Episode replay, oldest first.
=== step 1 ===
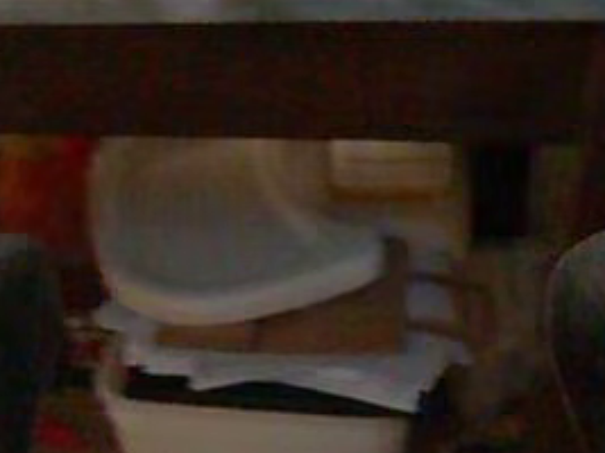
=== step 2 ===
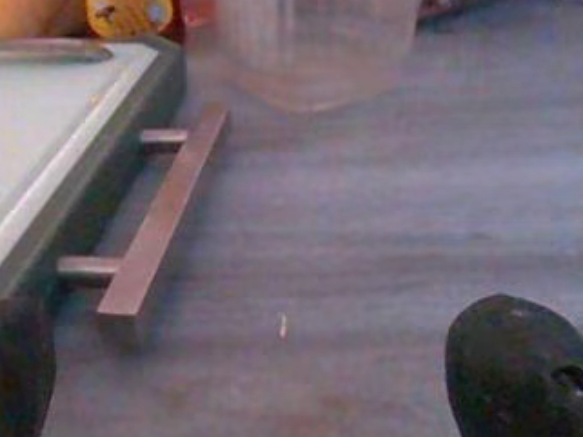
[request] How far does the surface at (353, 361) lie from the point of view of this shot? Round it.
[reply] It's about 0.18 metres away.
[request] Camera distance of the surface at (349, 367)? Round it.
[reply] The camera is 0.18 metres from the surface at (349, 367).
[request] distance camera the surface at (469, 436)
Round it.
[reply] 0.09 metres from the camera.
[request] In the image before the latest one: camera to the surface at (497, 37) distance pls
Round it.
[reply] Estimated at 0.44 metres.
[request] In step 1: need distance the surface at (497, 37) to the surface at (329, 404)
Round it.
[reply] ~0.53 metres
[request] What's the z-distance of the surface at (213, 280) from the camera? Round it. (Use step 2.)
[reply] It's roughly 0.22 metres from the lens.
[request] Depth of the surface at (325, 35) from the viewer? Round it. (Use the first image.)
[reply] About 0.44 metres from the camera.
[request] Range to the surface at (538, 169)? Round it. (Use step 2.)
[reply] The depth is 0.27 metres.
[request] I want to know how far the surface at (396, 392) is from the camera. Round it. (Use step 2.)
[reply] 0.18 metres, roughly.
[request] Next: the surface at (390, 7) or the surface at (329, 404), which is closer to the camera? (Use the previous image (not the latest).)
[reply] The nearer one is the surface at (390, 7).
